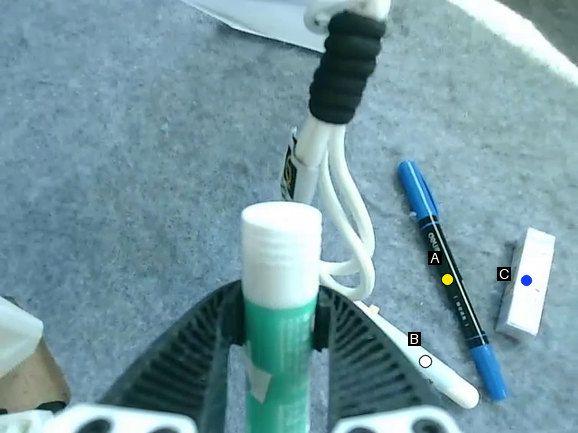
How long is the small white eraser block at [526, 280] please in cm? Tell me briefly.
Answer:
It measures roughly 6.1 cm.
